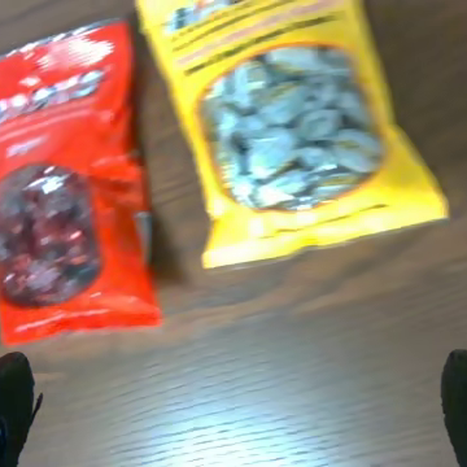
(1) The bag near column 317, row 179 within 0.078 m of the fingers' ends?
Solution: No
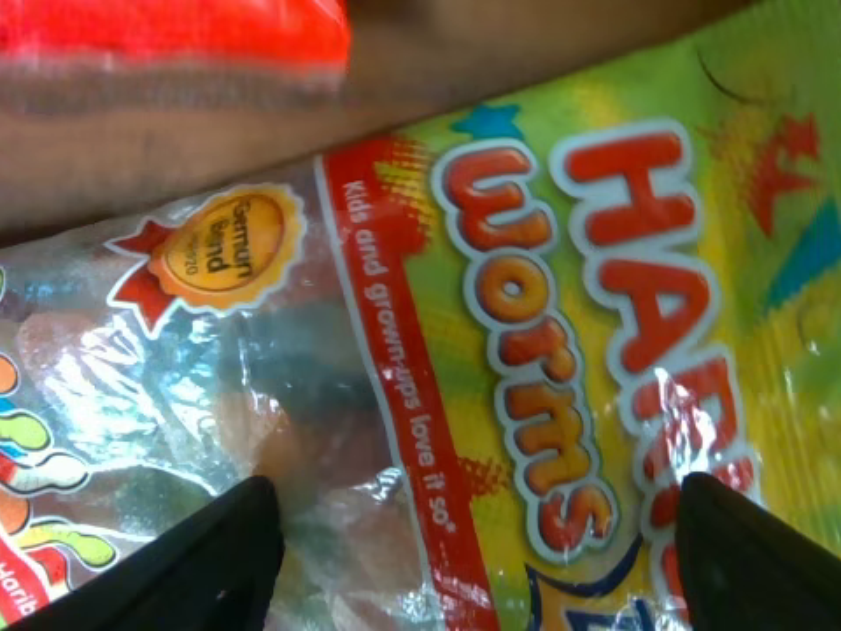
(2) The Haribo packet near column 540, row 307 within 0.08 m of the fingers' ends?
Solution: Yes
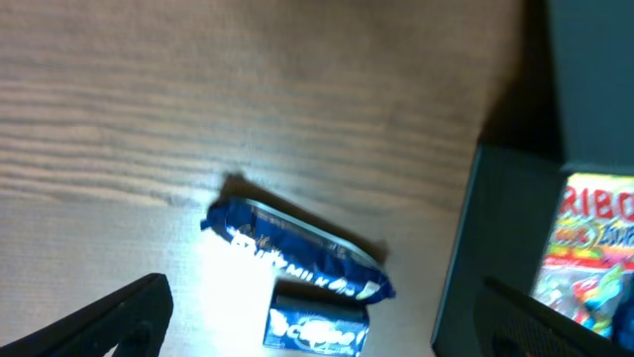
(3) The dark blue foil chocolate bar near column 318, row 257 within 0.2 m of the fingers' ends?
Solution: Yes
